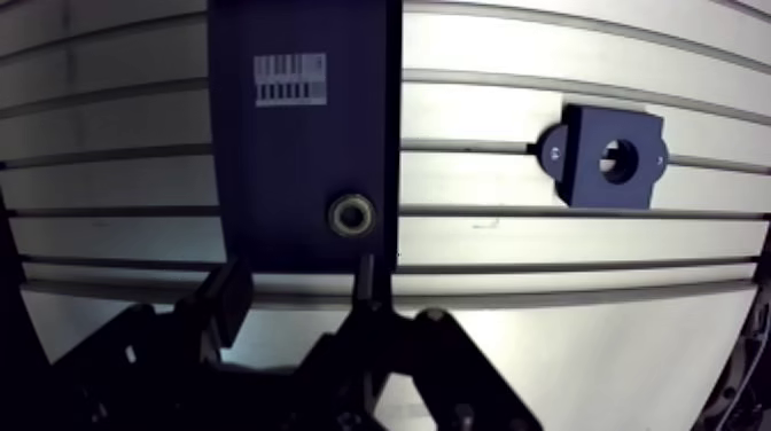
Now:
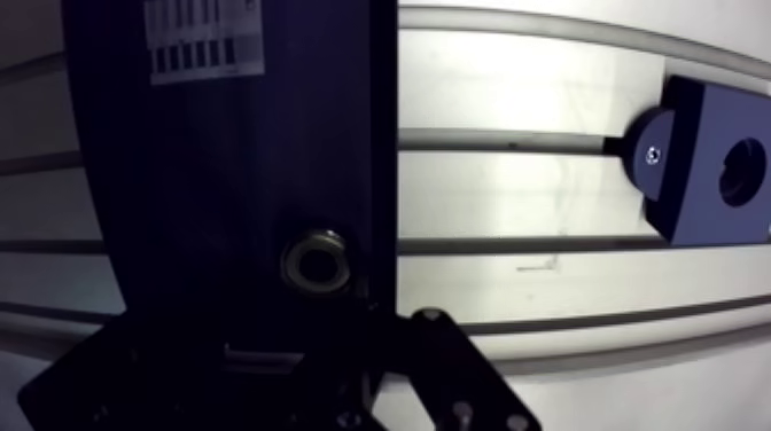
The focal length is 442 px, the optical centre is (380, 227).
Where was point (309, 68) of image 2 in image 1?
[352, 102]
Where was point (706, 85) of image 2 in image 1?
[583, 108]
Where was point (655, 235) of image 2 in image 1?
[564, 206]
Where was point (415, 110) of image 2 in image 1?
[411, 128]
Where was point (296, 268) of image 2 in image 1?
[339, 218]
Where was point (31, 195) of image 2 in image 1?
[146, 174]
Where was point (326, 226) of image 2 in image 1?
[356, 193]
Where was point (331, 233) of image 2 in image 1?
[360, 197]
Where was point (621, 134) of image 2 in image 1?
[534, 141]
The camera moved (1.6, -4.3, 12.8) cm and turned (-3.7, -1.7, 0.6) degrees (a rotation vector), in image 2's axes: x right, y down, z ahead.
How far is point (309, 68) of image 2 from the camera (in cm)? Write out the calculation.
In image 1: (352, 102)
Lens distortion: too large to triangulate
Depth by eye ≈ 15.7 cm
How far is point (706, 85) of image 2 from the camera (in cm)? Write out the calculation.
In image 1: (583, 108)
Lens distortion: too large to triangulate
Depth by eye ≈ 13.8 cm
